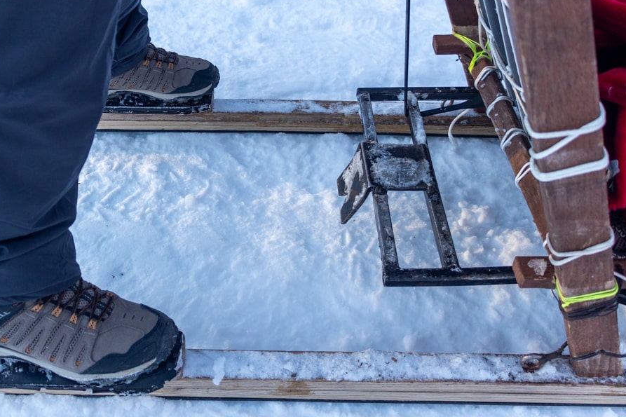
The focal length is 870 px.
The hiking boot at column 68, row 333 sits 1.18 m from the camera.
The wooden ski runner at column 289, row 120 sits 1.60 m from the camera.
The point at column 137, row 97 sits 1.61 m from the camera.
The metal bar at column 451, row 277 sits 1.19 m from the camera.
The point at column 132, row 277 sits 1.37 m from the camera.
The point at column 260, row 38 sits 1.90 m from the camera.
